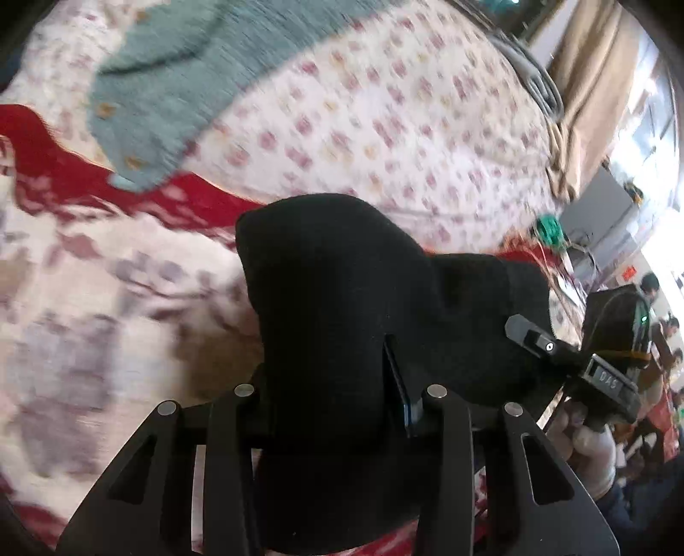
Which one is closer to the lens, the surface at [264, 239] or the surface at [215, 338], in this image?

surface at [264, 239]

How far away does the surface at [178, 202] sit from the point where this was shot, in inches?

10.6

Please tell me the depth of the surface at [393, 164] as seen from the camera. (in inches)

16.9

Estimate depth: the surface at [143, 281]. (in inches)

7.2

Guess how far the surface at [376, 385] is from the lens. (in inches)

3.3

Camera-to-surface at [323, 202] range, in inches?

4.8

dist the surface at [323, 202] to the surface at [178, 202], in inches?

9.7

